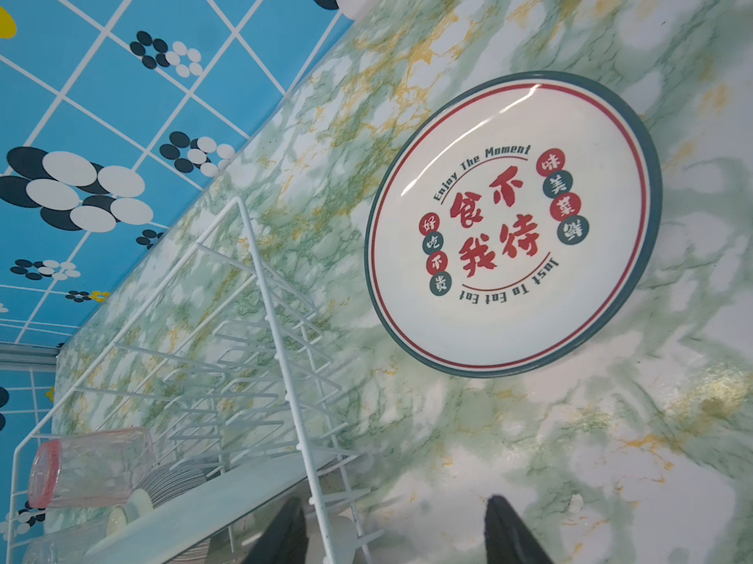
Were the photo reflected across its vertical midline, where would the pink tumbler end up, right or left? Answer: Right.
Which side of the pink tumbler do I nudge, left or right, so it ends up farther from the middle of the image? Answer: Right.
